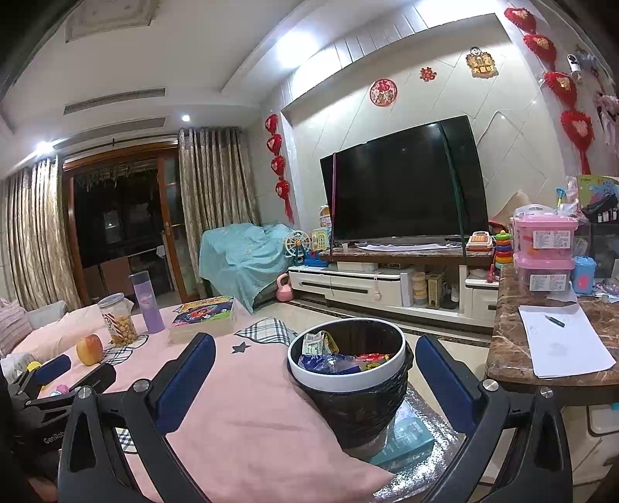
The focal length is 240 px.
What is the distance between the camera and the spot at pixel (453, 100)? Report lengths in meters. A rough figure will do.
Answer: 1.1
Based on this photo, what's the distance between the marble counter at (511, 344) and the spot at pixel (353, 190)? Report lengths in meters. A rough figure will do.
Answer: 1.5
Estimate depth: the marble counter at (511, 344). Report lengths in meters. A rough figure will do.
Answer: 0.3
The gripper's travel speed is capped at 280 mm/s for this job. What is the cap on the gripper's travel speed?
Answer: 280 mm/s
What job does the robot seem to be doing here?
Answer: Possibly tidying up the living room
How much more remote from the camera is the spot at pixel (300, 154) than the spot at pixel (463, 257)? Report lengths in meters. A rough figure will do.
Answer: 1.2
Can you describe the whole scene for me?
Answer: This is a living room with a large dark TV on a pale tiled wall, red hanging decorations and patterned curtains beside a glass door. In front are a pink-covered surface with an apple, a jar and a purple bottle on it, and a bin lined with a black bag. On the right, a brown marble-patterned top holds paper, a pen and pink plastic containers.
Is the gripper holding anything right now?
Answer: No, nothing visible between the jaws
